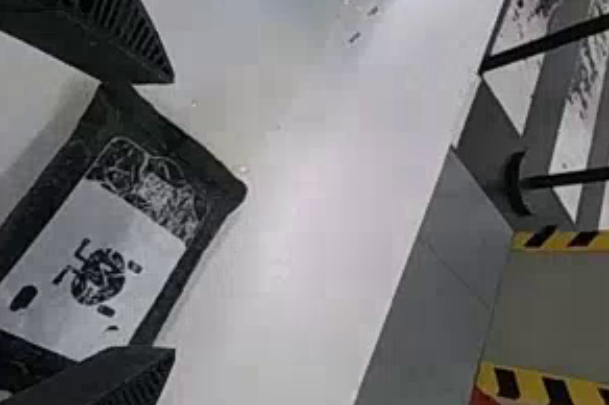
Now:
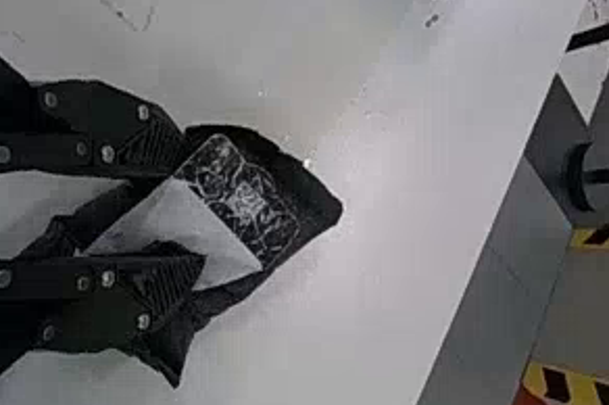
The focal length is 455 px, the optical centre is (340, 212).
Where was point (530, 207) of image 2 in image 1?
[471, 212]
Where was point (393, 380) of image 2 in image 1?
[329, 366]
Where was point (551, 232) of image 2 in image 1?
[492, 234]
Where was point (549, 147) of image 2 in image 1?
[487, 157]
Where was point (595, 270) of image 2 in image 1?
[536, 271]
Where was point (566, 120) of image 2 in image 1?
[500, 131]
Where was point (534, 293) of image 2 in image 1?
[482, 296]
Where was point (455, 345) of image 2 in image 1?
[409, 352]
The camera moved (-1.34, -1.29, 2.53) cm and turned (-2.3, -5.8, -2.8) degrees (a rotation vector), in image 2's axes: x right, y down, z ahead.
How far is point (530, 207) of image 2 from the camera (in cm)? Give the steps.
In image 1: (471, 212)
Lens distortion: small
Without the rotation = (471, 212) rotated by (2.3, 5.8, 2.8) degrees = (523, 201)
Parallax in x = 523 - 530 = -7 px, too small to triangulate
Depth by eye ≈ 169.4 cm
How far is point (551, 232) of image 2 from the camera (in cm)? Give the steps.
In image 1: (492, 234)
Lens distortion: small
Without the rotation = (492, 234) rotated by (2.3, 5.8, 2.8) degrees = (544, 225)
Parallax in x = 544 - 551 = -7 px, too small to triangulate
Depth by eye ≈ 177.0 cm
